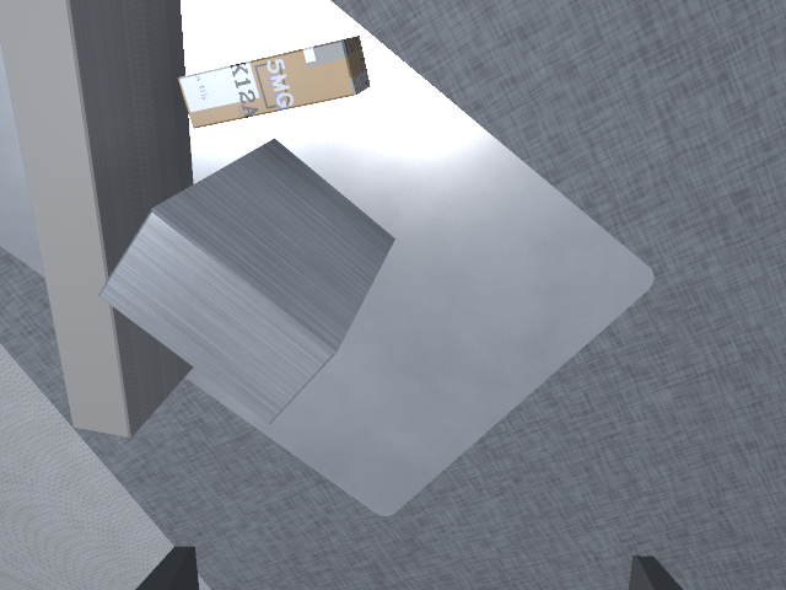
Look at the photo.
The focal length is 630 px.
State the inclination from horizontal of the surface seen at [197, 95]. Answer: 0°
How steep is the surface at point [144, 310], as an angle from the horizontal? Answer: 0°
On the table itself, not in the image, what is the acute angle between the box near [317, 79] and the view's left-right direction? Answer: 12°
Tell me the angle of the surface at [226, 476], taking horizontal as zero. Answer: 0°
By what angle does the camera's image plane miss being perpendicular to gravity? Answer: 27°
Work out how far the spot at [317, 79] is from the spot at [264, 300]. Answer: 0.101 metres
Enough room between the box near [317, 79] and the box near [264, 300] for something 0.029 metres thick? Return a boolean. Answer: false
